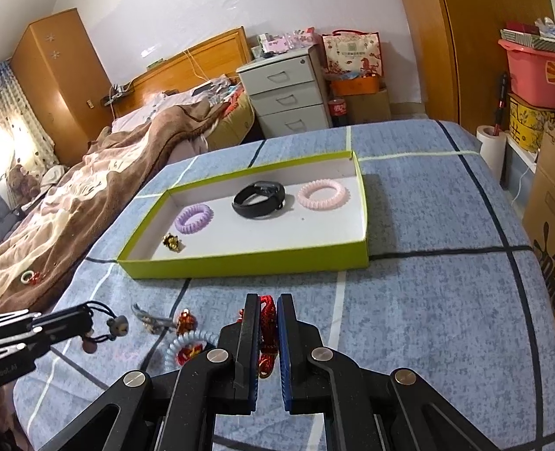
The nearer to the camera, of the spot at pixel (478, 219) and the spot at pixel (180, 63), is the spot at pixel (478, 219).
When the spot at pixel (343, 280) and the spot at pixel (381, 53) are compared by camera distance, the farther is the spot at pixel (381, 53).
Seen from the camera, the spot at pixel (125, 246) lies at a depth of 0.295 meters.
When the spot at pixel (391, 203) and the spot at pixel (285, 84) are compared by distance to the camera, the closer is the spot at pixel (391, 203).
